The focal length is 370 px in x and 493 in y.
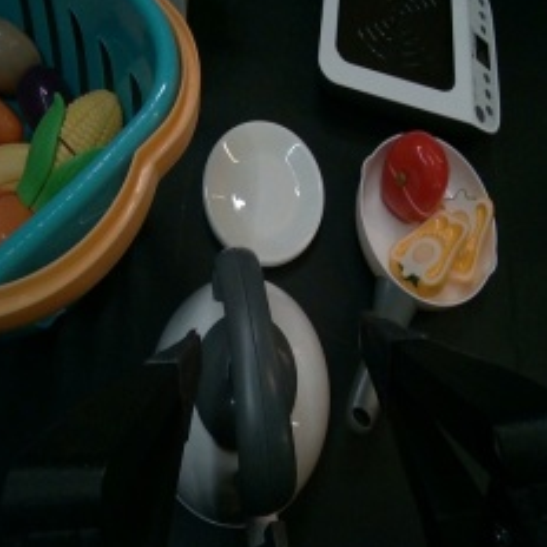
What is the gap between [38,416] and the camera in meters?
0.251

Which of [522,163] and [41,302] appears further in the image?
[522,163]

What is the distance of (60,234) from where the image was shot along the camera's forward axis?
0.153 m

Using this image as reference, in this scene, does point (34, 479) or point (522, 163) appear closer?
point (34, 479)

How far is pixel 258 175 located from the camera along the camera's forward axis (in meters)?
0.311

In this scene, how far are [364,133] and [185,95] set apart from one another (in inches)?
8.64

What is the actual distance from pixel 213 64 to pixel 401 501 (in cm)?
32.3

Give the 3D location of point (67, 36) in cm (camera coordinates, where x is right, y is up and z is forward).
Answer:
(-14.3, 12.3, 25.5)

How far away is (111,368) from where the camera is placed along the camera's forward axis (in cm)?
26.5

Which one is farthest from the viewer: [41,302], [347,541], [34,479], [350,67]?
[350,67]

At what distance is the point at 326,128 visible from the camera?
346 millimetres

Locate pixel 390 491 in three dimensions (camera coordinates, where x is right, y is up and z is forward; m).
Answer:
(0.087, -0.122, 0.272)

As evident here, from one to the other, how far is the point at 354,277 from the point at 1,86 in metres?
0.292

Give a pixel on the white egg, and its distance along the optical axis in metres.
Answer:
[1,55], 0.264 metres

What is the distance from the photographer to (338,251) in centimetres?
31.6

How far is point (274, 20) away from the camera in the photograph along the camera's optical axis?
14.61 inches

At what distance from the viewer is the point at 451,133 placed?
1.130ft

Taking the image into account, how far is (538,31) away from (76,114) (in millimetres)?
493
